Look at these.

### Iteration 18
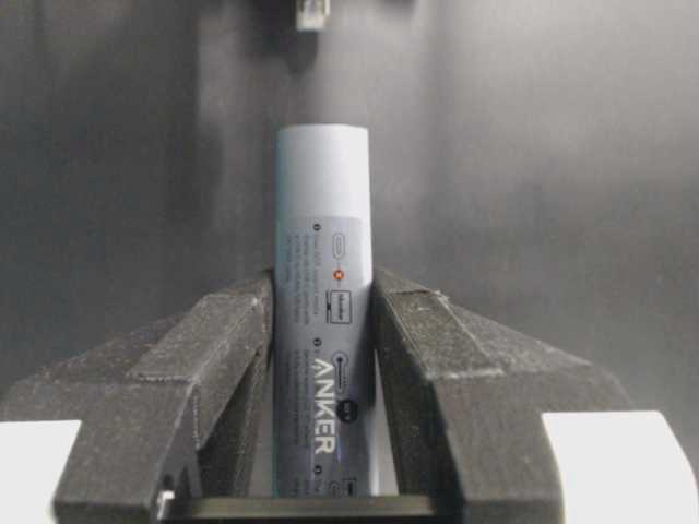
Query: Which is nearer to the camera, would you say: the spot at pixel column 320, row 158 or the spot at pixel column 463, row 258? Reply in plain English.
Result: Between the spot at pixel column 320, row 158 and the spot at pixel column 463, row 258, the one closer to the camera is the spot at pixel column 320, row 158.

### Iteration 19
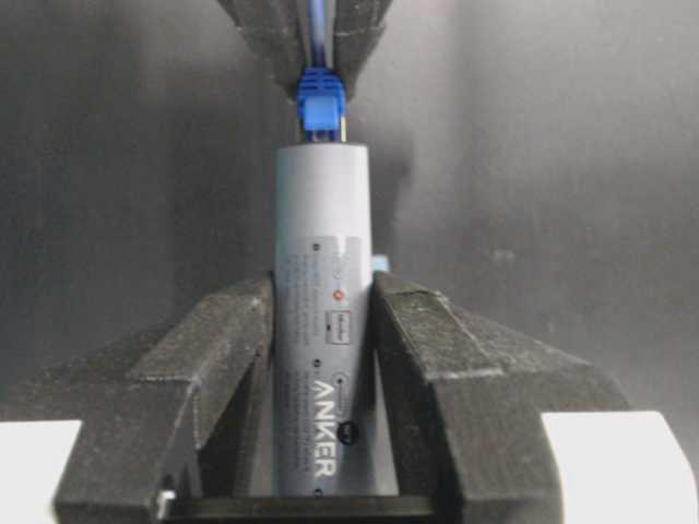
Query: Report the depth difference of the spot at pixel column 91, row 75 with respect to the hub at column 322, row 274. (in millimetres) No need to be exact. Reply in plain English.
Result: How much farther the spot at pixel column 91, row 75 is than the hub at column 322, row 274 from the camera: 55 mm.
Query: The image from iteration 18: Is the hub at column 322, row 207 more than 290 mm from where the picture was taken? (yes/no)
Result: no
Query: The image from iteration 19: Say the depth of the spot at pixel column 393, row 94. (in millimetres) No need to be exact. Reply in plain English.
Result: Measured from the camera, the spot at pixel column 393, row 94 is 197 mm away.
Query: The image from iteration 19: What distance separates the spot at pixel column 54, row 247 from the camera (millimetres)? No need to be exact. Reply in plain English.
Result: The spot at pixel column 54, row 247 is at a depth of 196 mm.
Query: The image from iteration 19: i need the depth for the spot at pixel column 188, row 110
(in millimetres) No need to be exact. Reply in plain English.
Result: The z-distance from the camera to the spot at pixel column 188, row 110 is 195 mm.
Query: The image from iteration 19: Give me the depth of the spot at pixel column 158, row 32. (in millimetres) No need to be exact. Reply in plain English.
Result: Relative to the camera, the spot at pixel column 158, row 32 sits at a depth of 194 mm.
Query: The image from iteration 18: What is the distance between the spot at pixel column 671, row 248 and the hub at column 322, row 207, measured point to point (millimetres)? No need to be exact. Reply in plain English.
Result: Going straight from the spot at pixel column 671, row 248 to the hub at column 322, row 207 covers 195 mm.
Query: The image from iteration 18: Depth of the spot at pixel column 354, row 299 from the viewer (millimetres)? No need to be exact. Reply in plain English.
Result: Along the camera's viewing axis, the spot at pixel column 354, row 299 is 141 mm out.
